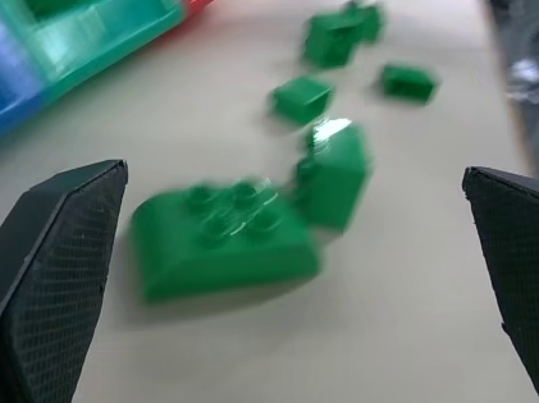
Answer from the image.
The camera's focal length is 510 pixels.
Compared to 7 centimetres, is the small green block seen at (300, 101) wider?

no

